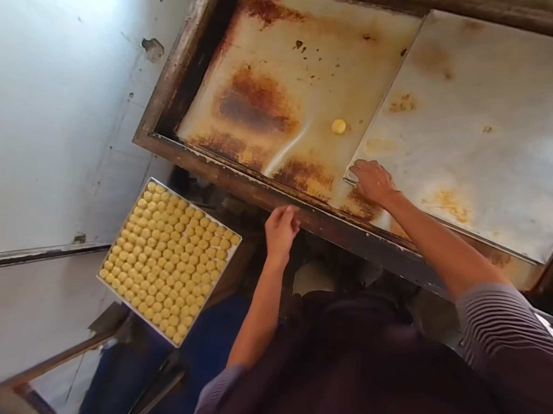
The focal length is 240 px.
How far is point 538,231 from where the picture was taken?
56.2cm

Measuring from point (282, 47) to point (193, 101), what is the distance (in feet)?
1.147

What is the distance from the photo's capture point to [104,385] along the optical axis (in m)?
1.795

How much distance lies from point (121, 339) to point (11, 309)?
71.2 cm

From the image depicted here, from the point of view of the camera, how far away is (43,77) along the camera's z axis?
82.9 cm

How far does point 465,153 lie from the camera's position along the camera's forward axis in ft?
2.034

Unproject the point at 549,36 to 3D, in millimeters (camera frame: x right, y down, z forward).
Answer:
(649, -405, 573)

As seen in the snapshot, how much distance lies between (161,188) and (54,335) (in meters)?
1.080

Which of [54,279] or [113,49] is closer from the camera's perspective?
[113,49]

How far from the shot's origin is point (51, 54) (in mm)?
821

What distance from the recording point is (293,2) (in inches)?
30.19

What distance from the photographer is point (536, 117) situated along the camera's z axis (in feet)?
1.914

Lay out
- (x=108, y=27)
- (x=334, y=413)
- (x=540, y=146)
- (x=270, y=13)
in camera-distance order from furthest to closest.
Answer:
(x=108, y=27) → (x=270, y=13) → (x=540, y=146) → (x=334, y=413)

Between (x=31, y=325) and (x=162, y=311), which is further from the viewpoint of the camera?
(x=31, y=325)

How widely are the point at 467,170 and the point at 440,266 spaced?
0.349 metres

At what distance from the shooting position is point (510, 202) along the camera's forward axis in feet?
1.933

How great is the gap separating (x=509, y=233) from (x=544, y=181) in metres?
0.148

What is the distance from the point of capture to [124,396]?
1.815 metres

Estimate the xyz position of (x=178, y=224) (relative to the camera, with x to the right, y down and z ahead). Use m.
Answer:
(-0.408, 0.072, 1.007)

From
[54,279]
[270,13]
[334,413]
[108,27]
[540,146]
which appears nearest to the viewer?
[334,413]

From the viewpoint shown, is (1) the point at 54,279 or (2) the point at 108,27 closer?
(2) the point at 108,27

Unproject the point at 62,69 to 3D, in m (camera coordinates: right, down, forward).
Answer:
(-0.765, -0.494, 0.863)

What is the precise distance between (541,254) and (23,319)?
1.980 meters
